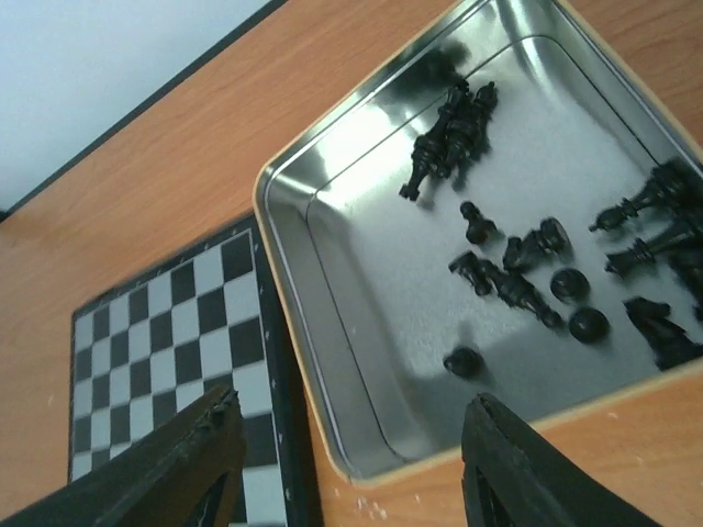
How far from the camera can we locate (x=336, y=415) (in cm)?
21.0

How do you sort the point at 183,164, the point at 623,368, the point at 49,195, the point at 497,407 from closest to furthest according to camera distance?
the point at 497,407 → the point at 623,368 → the point at 183,164 → the point at 49,195

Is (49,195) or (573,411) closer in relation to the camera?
(573,411)

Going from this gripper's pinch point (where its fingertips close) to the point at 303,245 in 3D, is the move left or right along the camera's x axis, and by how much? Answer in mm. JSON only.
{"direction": "left", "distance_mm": 32}

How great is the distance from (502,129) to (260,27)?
10.06 inches

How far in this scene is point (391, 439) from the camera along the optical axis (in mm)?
237

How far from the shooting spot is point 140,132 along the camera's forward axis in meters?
0.466

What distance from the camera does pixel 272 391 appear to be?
0.899 ft

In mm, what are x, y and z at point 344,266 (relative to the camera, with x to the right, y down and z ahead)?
(-4, 3, 278)

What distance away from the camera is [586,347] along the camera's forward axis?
194 mm

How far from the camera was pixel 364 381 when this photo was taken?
253 millimetres

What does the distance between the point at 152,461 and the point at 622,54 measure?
0.841 feet

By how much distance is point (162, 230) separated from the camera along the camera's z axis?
40.6cm

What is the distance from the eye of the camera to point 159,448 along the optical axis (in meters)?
0.062

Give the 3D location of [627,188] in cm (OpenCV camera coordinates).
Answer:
(12.7, -3.4, 19.5)

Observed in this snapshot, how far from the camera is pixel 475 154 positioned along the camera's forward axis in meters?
0.242

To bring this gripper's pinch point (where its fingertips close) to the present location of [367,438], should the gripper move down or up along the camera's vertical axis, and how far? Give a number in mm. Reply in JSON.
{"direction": "down", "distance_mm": 58}

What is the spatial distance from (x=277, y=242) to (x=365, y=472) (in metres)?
0.132

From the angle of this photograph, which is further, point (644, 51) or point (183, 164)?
point (183, 164)

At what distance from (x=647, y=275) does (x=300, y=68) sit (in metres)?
0.279

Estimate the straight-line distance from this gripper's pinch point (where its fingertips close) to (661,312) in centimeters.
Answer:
14.3

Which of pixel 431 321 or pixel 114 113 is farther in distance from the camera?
pixel 114 113

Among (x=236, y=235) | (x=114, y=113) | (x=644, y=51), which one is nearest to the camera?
(x=644, y=51)

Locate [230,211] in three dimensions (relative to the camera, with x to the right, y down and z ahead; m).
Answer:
(-0.100, -0.041, 0.355)

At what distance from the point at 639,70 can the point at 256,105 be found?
0.272 meters

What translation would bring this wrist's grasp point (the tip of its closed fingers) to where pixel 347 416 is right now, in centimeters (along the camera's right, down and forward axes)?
(-0.3, 4.6, 12.2)

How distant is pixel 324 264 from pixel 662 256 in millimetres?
184
